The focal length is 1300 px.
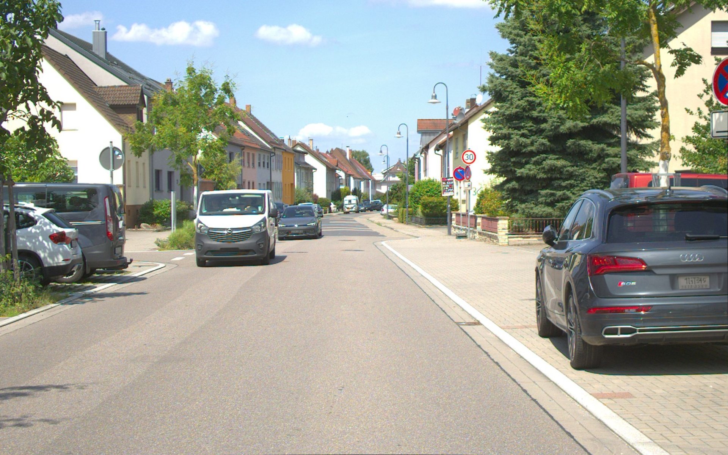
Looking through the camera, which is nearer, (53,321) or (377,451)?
(377,451)

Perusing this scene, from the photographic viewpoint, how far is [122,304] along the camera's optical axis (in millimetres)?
20069

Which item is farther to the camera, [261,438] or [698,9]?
[698,9]

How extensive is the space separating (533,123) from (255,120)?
11.0m

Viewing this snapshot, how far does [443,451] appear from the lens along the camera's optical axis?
8.05m

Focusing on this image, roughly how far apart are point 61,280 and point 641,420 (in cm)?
1709

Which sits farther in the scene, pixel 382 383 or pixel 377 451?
pixel 382 383

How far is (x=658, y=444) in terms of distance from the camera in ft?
27.1

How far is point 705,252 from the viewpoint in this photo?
1093cm

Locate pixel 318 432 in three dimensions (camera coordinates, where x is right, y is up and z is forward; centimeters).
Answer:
(-29, -139, 870)

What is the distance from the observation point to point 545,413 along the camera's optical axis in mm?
9621

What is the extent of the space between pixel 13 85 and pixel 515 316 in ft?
28.1

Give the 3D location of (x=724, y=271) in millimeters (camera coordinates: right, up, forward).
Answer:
(3037, -401, 10870)

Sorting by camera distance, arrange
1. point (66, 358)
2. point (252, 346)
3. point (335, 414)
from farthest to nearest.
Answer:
point (252, 346) > point (66, 358) > point (335, 414)

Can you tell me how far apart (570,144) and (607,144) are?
1.32m

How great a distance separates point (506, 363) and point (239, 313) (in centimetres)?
639

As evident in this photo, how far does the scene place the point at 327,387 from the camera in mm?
10850

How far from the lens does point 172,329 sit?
15966 mm

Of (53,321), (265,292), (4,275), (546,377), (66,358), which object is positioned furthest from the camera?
(265,292)

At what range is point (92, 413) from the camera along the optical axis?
9.54 meters

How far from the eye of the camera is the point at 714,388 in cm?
1057

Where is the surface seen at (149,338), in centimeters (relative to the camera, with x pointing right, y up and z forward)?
(-244, -131, 1492)

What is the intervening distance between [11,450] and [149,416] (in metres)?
1.43
